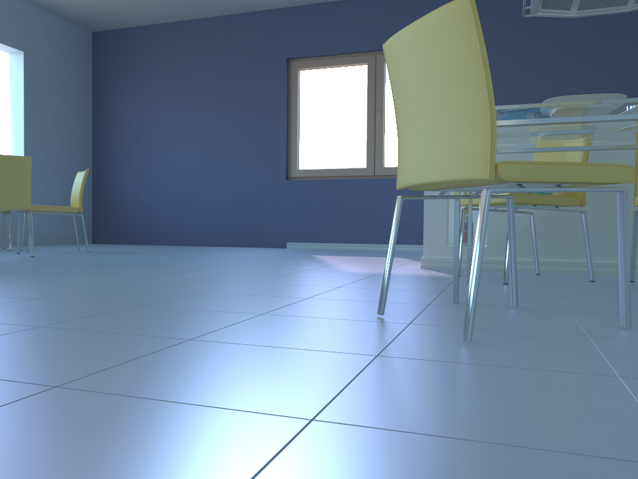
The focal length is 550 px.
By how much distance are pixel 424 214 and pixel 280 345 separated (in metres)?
2.19

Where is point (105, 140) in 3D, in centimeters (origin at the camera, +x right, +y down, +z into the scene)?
(-251, -116, 649)

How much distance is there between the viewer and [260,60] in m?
5.84

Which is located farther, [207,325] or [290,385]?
[207,325]

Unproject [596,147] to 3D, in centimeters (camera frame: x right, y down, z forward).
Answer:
(107, -35, 213)

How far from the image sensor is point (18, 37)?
555 cm

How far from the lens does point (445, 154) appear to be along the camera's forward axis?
123 centimetres

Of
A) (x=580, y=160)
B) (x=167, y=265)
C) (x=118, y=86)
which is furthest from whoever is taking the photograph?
(x=118, y=86)

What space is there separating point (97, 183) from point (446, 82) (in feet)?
20.0

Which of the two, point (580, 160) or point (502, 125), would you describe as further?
point (580, 160)

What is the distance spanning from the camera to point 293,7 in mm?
5703

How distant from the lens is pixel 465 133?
1171mm

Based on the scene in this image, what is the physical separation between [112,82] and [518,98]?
4493 mm

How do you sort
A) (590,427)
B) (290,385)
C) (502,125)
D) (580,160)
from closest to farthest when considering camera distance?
(590,427) < (290,385) < (502,125) < (580,160)

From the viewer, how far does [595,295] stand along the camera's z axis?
1945 mm

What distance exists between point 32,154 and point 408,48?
5492mm

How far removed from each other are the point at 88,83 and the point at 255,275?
5.02 m

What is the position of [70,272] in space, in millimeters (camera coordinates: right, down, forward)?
(-1202, 158, 2676)

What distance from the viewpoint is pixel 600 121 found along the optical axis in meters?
1.58

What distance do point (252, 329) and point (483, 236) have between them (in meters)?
0.54

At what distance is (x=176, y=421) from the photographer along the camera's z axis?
65cm

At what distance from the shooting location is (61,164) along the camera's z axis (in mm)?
6121
